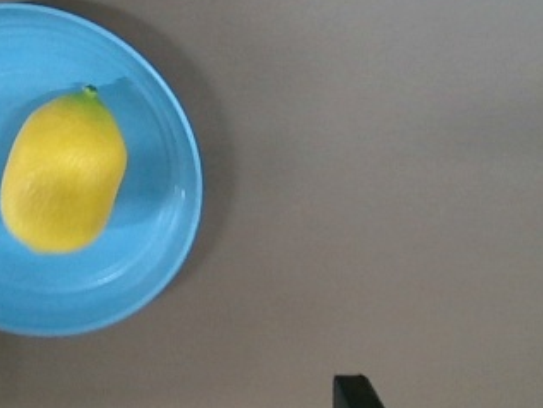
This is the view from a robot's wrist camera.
How wide is the lemon at column 67, row 158, for grasping purposes?
1) 5.8 cm 2) 12.4 cm
1
how big is the lemon at column 67, row 158 lengthwise
1) 15.4 cm 2) 9.0 cm
2
How far away from the viewer does the lemon at column 67, row 158 sit?
1) 8.1 cm 2) 64.7 cm 3) 32.4 cm 4) 16.2 cm
3
